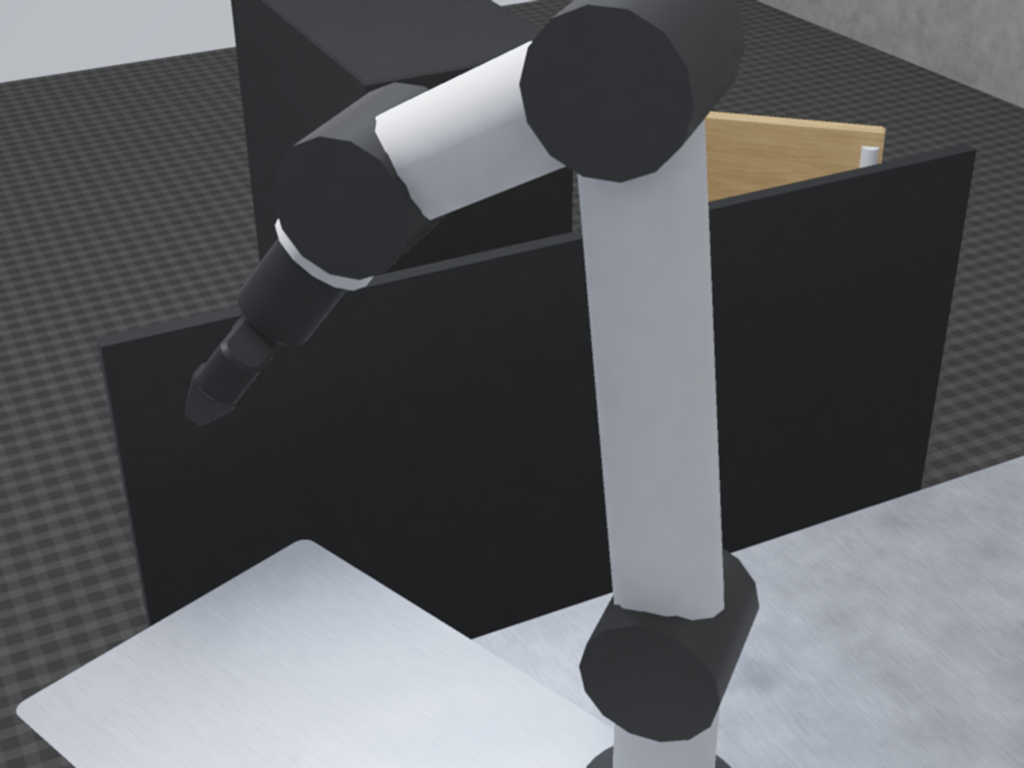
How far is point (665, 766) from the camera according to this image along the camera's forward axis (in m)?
1.060

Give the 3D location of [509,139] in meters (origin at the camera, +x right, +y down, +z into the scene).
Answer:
(-0.002, -0.147, 0.873)

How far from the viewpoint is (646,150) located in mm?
808

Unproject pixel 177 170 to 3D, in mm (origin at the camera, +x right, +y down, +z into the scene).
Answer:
(-1026, -655, 4454)

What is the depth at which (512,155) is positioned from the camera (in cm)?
88.0

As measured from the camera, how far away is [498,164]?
891 millimetres

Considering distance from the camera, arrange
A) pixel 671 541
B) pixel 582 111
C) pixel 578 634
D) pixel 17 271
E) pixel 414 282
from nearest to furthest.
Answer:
pixel 582 111 < pixel 671 541 < pixel 578 634 < pixel 414 282 < pixel 17 271

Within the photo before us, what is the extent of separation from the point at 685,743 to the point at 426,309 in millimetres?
660

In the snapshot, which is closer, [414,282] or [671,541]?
[671,541]

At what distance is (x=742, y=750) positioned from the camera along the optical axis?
3.996 ft

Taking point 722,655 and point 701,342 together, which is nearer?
point 701,342

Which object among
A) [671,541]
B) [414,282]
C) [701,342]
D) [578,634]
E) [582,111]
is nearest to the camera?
[582,111]

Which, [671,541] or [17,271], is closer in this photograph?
[671,541]

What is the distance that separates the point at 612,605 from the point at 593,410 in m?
0.729

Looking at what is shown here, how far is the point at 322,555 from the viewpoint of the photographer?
4.758ft

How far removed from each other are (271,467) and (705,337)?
2.560 ft

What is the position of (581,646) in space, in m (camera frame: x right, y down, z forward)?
(0.064, 0.241, 1.332)

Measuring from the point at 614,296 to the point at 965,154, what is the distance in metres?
1.100

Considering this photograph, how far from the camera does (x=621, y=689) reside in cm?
101.5

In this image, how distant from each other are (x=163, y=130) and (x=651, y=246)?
13.593 ft

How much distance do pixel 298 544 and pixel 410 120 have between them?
0.652 metres

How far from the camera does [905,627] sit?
1350mm

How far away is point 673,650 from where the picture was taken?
979 mm
